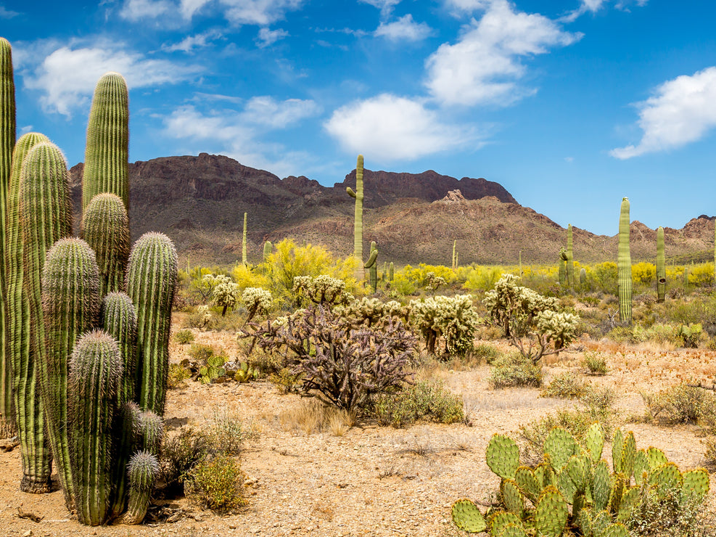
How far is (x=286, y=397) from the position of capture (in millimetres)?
8529

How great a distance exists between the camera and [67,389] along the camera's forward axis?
413cm

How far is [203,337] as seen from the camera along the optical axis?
14.8 meters

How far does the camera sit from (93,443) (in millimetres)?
4057

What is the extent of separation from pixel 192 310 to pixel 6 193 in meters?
14.6

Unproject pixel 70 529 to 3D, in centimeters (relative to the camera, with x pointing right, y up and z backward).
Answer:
(-227, -205, -401)

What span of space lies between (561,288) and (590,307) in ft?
16.6

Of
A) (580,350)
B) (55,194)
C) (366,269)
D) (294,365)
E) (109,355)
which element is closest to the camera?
(109,355)

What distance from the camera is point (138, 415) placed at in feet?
14.2

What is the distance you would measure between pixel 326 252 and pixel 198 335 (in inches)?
241

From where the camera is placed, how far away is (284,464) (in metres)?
5.61

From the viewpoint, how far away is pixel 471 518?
3.77 metres

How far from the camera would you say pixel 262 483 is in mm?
5047

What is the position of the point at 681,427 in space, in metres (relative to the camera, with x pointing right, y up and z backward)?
(4.33, -2.12, -6.78)

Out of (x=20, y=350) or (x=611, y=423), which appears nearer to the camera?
(x=20, y=350)

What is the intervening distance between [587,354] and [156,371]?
31.1 feet

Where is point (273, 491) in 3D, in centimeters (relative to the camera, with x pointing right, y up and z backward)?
(-80, -214, -487)

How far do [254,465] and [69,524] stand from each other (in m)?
1.88

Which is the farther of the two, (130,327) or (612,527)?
(130,327)

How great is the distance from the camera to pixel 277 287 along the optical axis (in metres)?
18.3

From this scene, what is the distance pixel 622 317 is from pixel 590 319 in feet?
5.93

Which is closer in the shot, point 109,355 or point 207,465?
point 109,355

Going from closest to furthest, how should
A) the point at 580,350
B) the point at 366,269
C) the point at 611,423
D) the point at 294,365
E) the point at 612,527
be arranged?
the point at 612,527
the point at 611,423
the point at 294,365
the point at 580,350
the point at 366,269
